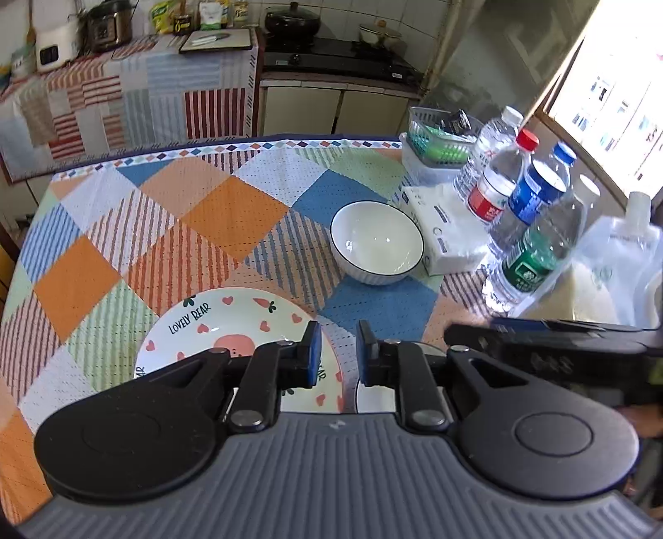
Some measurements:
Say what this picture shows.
A black gripper reaches over a kitchen table with a colourful patchwork cloth, a decorated plate, a white bowl and several plastic bottles.
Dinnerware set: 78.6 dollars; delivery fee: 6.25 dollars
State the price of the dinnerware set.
78.6 dollars
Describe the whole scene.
A table covered in a patchwork-patterned cloth stands in a kitchen, with a plate and a bowl near the middle and bottles, a basket and a white packet on the right. Behind it are a stove with pots and a counter with appliances under another patterned cloth. A black two-fingered gripper fills the bottom of the view, and light comes in from a window at the upper right.
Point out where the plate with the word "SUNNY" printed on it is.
The plate on the table says "HAPPY" rather than "SUNNY", and it's at the left, just beyond the gripper.
What distance separates pixel <378, 358> from the camera?
About 10.7 centimetres.
Is the point at <216, 328> at less than 20 centimetres from the camera?
Nope.
